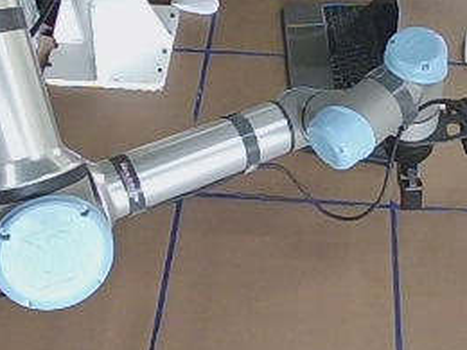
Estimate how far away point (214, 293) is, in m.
1.130
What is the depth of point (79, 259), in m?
0.638
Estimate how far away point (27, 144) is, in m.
0.622
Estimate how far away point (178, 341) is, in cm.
108.5
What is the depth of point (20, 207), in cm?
60.6
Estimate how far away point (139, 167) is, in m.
0.810
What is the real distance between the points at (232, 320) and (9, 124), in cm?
57.3
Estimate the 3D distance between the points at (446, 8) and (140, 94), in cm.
75.0
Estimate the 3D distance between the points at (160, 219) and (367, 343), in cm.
43.5
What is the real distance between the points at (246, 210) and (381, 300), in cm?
29.8
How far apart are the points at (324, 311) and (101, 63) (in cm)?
71.4
